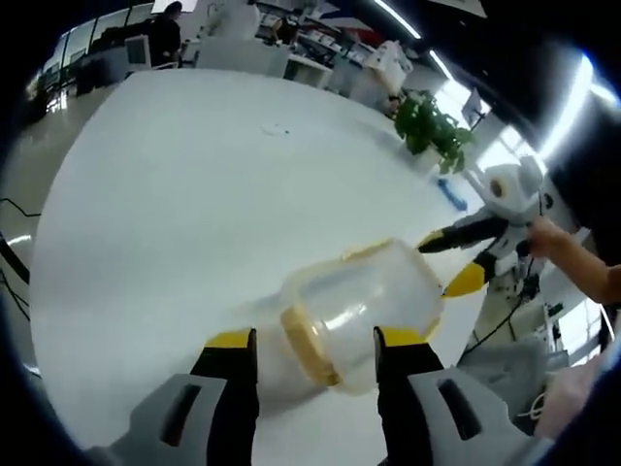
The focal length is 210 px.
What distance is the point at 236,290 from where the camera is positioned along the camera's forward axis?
193mm

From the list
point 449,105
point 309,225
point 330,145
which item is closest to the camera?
point 309,225

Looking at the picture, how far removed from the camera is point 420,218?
470 mm

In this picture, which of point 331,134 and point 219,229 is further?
point 331,134

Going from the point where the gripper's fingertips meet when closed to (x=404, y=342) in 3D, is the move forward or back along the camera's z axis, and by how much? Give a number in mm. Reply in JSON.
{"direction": "back", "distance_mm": 40}

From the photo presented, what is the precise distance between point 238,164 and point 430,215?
19.87 inches

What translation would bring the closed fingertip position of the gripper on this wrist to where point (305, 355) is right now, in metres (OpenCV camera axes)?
(-0.005, 0.036, 0.003)

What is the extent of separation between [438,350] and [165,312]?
14.75 inches

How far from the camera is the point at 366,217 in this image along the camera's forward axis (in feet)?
1.191

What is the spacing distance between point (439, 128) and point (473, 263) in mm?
635

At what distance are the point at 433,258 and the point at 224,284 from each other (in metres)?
0.402

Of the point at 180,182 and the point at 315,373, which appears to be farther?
the point at 180,182

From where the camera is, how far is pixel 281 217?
0.277 m

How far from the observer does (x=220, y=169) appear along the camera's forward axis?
0.916 ft

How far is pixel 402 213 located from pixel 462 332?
299mm

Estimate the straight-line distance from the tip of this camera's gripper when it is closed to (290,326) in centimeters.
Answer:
2.3

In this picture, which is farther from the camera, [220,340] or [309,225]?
[309,225]

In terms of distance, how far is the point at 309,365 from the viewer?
126 mm

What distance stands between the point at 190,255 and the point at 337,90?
79.11 inches

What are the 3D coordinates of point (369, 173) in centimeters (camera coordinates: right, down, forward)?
(13.0, -14.7, 48.2)

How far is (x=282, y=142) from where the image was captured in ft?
1.310

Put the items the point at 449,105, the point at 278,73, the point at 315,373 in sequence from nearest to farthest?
the point at 315,373
the point at 278,73
the point at 449,105

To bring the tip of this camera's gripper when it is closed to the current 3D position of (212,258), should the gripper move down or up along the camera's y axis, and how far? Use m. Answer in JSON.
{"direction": "up", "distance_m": 0.023}

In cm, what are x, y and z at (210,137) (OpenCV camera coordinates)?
(-19.6, -17.6, 31.3)

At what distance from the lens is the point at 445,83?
351.3 centimetres

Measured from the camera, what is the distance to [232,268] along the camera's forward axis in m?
0.205

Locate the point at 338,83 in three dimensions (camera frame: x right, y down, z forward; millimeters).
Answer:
(210, -1450, 1598)
